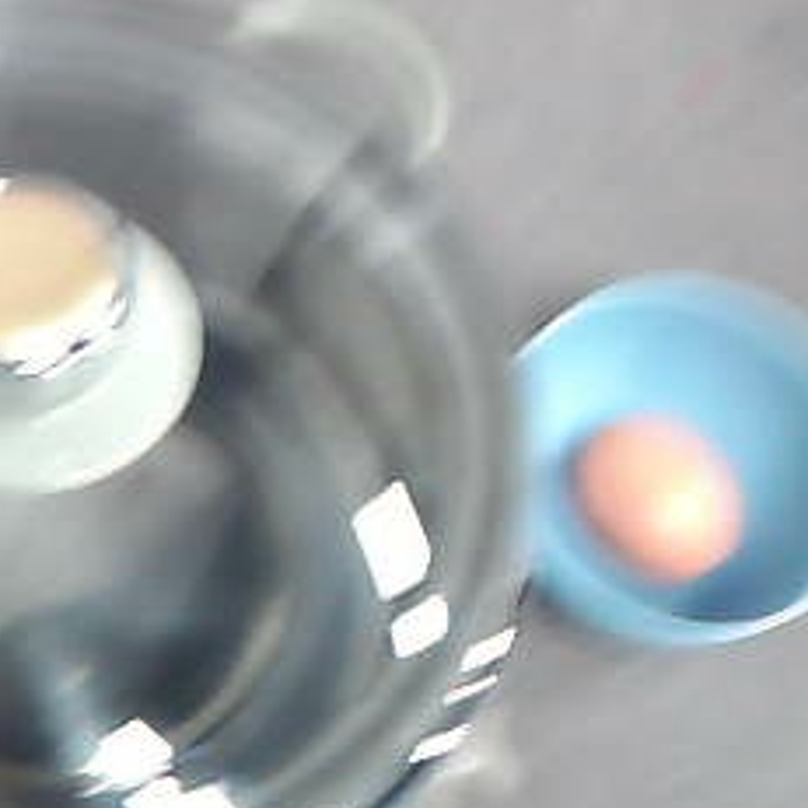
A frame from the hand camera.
<question>After a quarter turn to the left, which edge would the brown egg at (659, 498) be closer to, the top or bottom?</question>
<answer>top</answer>
<question>If the camera pans right, will the brown egg at (659, 498) drift toward the middle of the frame?</question>
<answer>yes</answer>
